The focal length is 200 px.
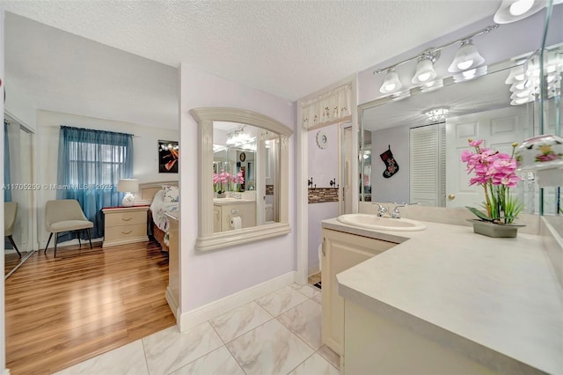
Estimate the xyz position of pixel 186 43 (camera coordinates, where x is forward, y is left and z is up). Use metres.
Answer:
(1.49, 0.70, 1.06)

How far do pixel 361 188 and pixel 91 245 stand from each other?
4697 millimetres

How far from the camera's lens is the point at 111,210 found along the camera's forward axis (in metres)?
3.79

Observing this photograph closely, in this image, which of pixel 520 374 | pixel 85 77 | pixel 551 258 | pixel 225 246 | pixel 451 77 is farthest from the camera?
pixel 85 77

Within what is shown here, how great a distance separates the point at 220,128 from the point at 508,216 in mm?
2153

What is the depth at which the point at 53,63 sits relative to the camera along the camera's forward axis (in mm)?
2119

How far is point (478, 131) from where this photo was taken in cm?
130

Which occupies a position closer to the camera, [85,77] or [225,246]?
[225,246]

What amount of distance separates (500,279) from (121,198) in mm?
5347

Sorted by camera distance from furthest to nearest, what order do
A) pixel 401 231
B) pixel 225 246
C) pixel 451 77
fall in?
pixel 225 246 > pixel 451 77 > pixel 401 231

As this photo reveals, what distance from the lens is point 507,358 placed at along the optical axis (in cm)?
32

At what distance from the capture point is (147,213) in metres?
4.16

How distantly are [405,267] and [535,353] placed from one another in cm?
36

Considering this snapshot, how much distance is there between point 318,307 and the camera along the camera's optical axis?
198 cm

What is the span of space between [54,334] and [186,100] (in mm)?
2143

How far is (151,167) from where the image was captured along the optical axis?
14.9 feet

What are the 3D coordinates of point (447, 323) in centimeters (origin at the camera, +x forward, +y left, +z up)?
(41, -33, -27)

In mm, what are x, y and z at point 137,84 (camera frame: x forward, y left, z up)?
(2580, 1831, 1304)

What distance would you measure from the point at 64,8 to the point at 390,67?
2.17m

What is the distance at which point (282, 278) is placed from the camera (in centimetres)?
240

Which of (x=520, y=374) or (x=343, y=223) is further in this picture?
(x=343, y=223)

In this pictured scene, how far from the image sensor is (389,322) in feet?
1.70

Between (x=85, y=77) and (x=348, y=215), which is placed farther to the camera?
(x=85, y=77)
